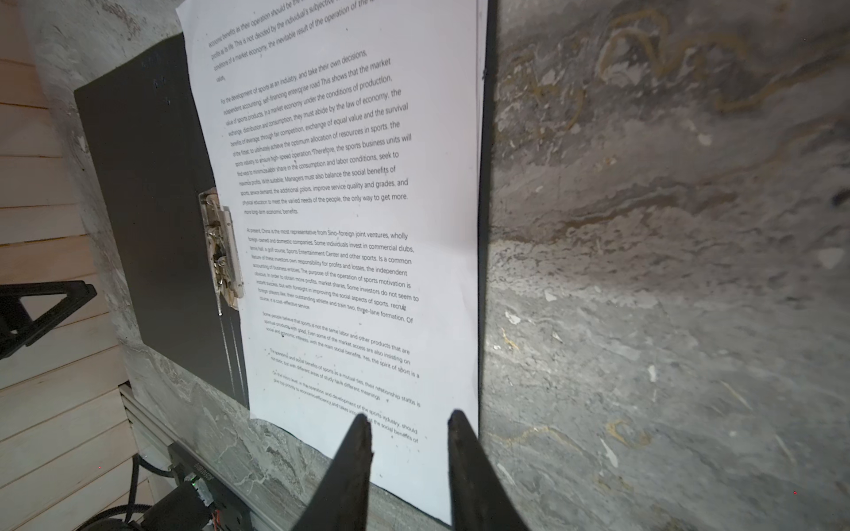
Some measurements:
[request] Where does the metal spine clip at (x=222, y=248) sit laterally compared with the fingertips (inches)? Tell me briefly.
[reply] Probably 6 in left.
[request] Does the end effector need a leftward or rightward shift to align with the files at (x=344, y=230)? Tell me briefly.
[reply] Looks like left.
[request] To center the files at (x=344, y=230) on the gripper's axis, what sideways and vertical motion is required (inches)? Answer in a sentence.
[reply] You'd move 1 in left and 1 in up.
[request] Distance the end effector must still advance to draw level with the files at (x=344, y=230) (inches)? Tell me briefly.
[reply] 4 in forward.
